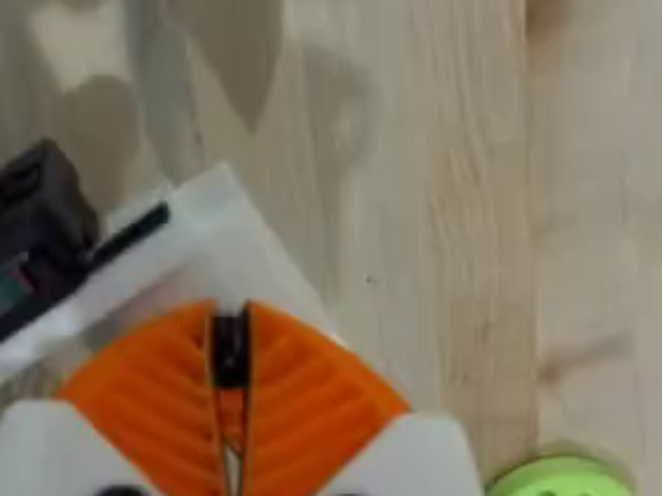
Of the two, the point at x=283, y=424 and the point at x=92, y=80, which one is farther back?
the point at x=92, y=80
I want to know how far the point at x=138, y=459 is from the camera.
around 0.150 metres
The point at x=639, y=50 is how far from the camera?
around 0.376 metres
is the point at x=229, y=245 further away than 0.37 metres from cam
no
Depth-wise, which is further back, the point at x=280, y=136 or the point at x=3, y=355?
the point at x=280, y=136
